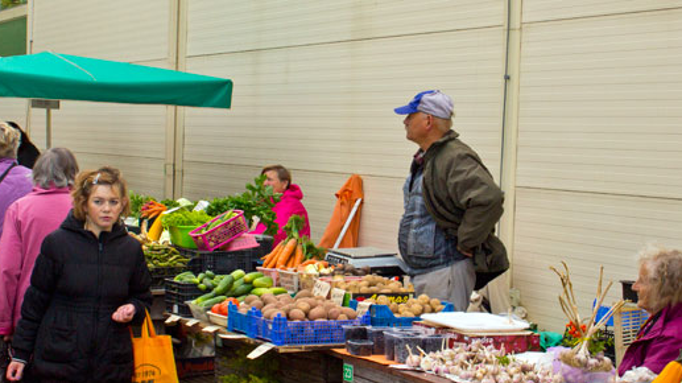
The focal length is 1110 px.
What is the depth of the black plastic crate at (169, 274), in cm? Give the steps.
Edges: (148, 273), (188, 269)
True size ≈ 29.0 cm
Size in pixels = sqrt((188 - 148)^2 + (273 - 269)^2) = 40 px
Depth = focal length * true size / size in pixels = 1110 * 29.0 / 40 = 804.8 cm
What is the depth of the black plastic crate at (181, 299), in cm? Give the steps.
Edges: (165, 293), (203, 293)
True size ≈ 26.4 cm
Size in pixels = 203 - 165 = 38 px
Depth = focal length * true size / size in pixels = 1110 * 26.4 / 38 = 771.2 cm
